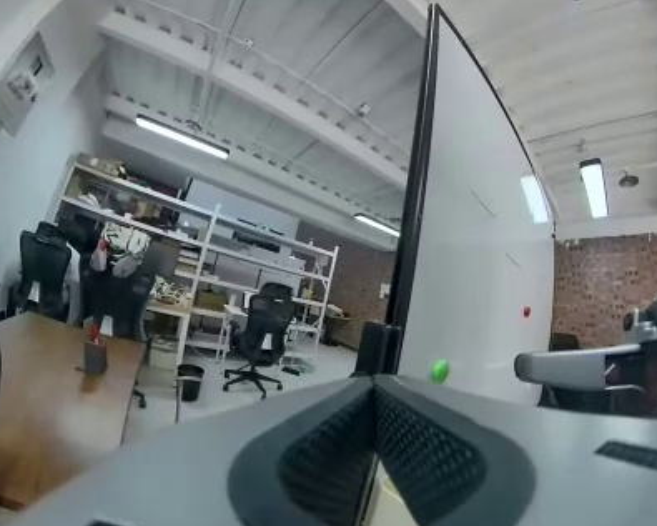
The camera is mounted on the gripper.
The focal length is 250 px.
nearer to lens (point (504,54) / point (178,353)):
Point (504,54)
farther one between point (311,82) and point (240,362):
Point (240,362)
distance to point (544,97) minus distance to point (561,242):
-1.6 metres
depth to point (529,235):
0.7 metres
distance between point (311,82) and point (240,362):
4.0 metres
